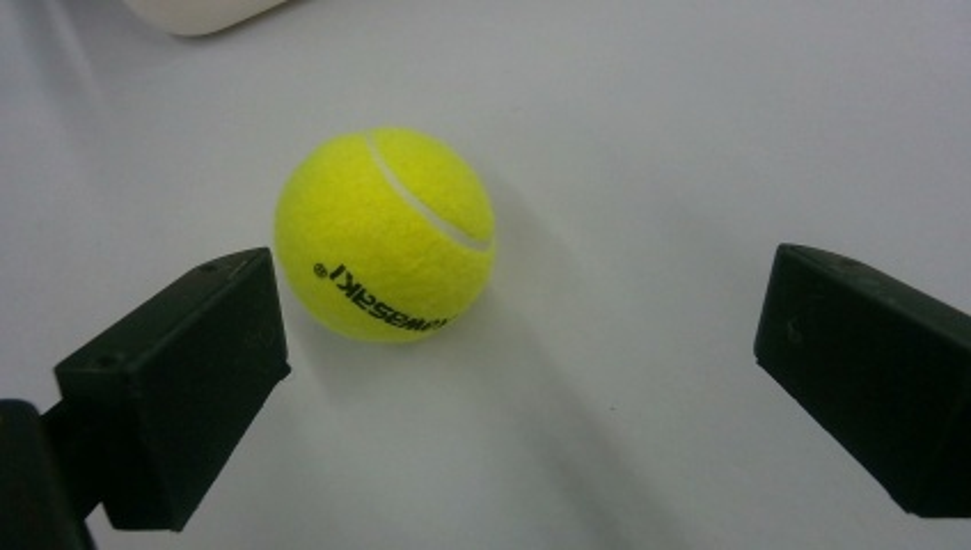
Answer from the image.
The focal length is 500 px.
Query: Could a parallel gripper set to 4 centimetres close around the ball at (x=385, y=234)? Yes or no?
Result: no
